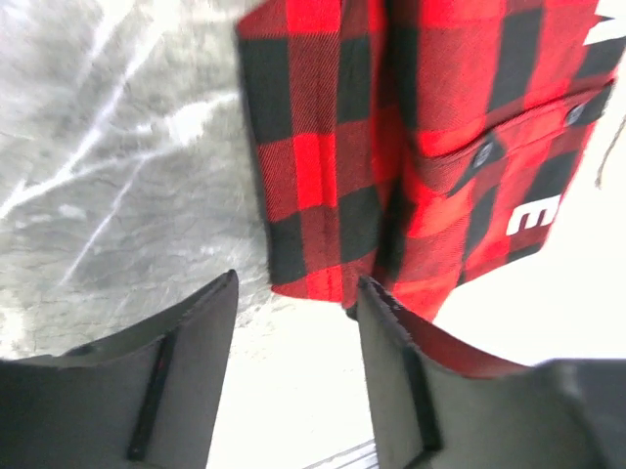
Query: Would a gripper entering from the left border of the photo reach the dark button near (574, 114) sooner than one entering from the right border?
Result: No
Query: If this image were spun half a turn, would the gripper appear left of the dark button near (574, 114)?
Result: No
